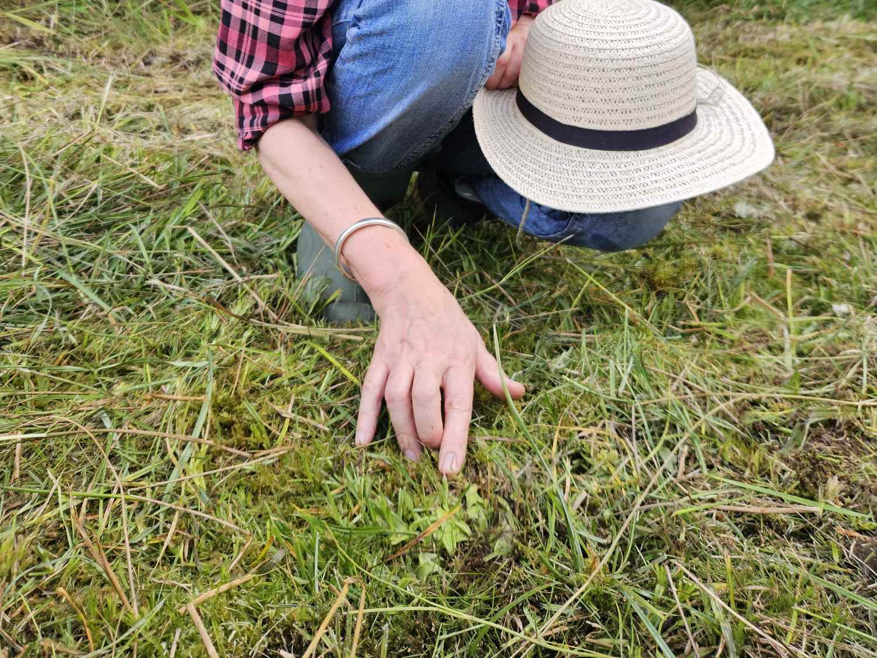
From the viewpoint of this photo, the hat brim is 0.850 m away.
From the viewpoint of this photo, the grey rubber boot at (x=324, y=255) is 0.964 m away.
The camera depth at the silver bangle bracelet is 0.797 m.
The distance from the camera to pixel (x=34, y=102) is 1.218 m.
In camera coordinates, pixel (x=623, y=555) has a depth of 0.765 m.
